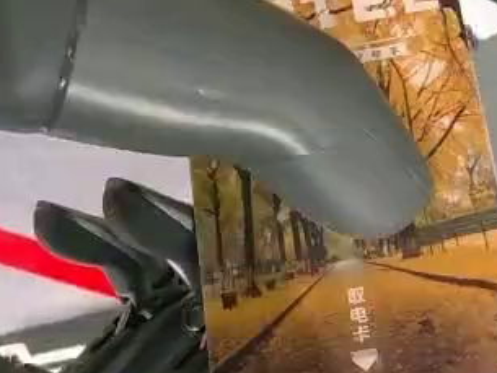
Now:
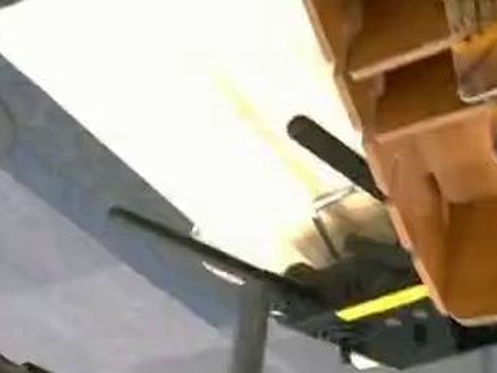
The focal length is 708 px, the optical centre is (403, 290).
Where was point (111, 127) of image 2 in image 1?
out of view
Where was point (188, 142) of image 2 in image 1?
out of view
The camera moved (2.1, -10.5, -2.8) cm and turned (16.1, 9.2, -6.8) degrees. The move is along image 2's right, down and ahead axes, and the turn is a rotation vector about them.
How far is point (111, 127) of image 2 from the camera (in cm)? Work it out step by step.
Match in image 1: out of view, so can't triangulate
Depth ~ 39.2 cm
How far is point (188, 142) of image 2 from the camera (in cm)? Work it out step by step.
Match in image 1: out of view, so can't triangulate
Depth ~ 40.2 cm
